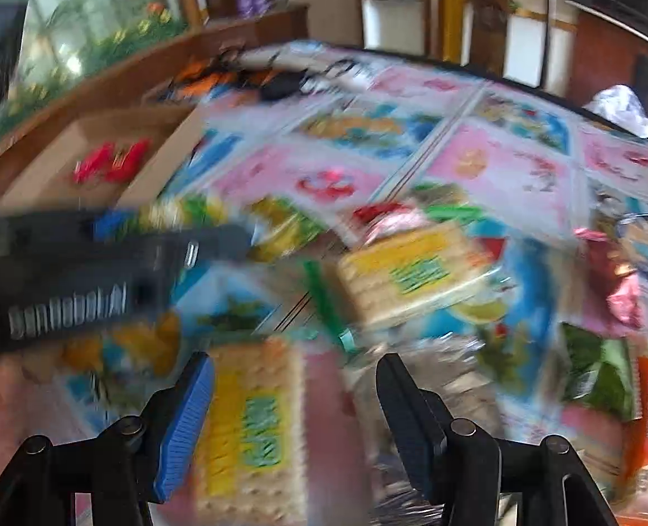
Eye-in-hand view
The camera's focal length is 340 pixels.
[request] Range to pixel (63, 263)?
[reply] Approximately 68 millimetres.
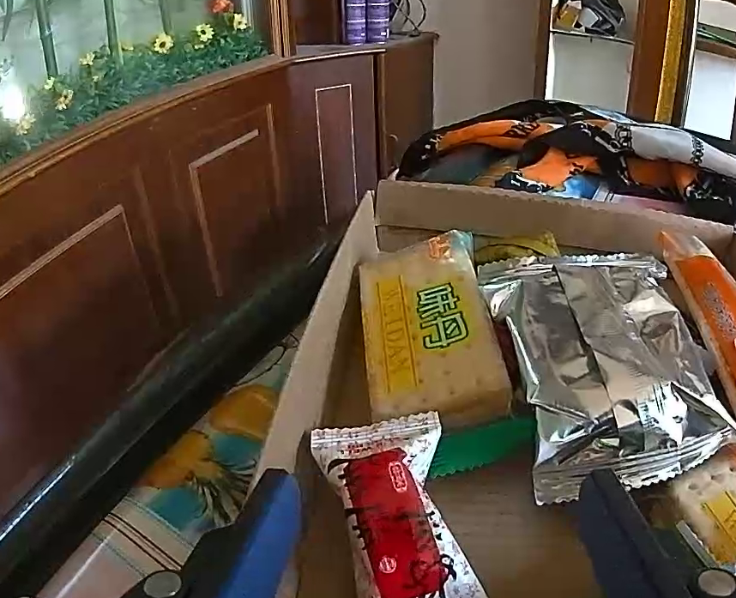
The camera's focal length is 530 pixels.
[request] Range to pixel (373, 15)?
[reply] Approximately 1298 millimetres.
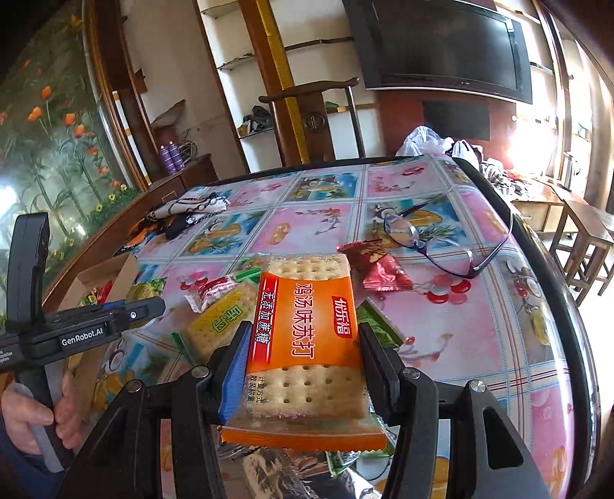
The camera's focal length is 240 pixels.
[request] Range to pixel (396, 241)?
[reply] Approximately 258 millimetres.
